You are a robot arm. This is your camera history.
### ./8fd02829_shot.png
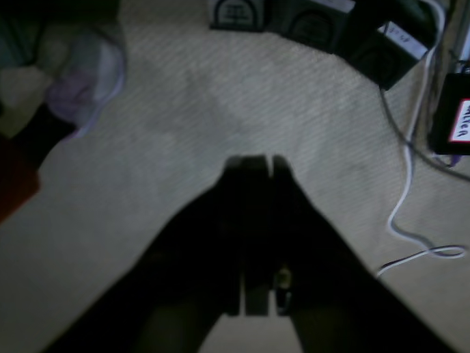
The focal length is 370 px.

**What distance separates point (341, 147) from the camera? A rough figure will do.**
33 cm

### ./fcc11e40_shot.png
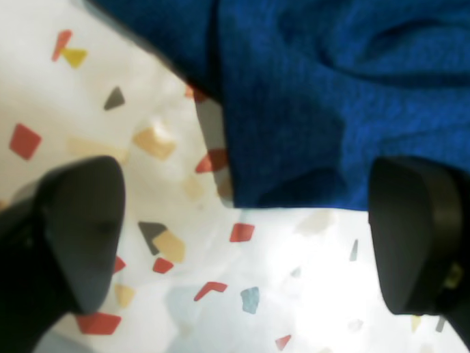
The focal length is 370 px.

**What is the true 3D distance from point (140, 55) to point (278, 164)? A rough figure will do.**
6 cm

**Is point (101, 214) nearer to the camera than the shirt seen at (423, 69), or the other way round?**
point (101, 214)

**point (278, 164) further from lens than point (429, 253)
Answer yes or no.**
yes

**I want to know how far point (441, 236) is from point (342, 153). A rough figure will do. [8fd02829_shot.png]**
15 cm

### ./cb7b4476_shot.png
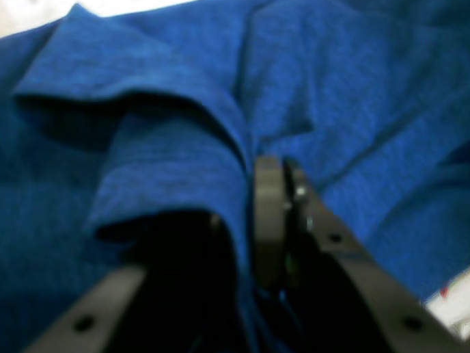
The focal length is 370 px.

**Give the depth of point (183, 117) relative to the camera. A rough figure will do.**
13 cm

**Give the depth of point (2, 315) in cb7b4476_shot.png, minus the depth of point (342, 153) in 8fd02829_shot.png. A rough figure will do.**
-22 cm

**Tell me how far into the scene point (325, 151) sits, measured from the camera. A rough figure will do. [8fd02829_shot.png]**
34 cm

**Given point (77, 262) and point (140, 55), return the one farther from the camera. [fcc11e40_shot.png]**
point (140, 55)

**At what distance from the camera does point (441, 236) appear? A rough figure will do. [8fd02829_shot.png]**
37 cm

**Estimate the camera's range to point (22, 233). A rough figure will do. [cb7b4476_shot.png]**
12 cm

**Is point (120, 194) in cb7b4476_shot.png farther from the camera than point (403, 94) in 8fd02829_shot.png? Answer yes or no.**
no

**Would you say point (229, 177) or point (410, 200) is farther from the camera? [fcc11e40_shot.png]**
point (229, 177)

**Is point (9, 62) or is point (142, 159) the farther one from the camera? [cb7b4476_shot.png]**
point (9, 62)

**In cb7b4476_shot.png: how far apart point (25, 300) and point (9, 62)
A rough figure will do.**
8 cm

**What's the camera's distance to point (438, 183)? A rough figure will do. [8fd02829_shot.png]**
34 cm

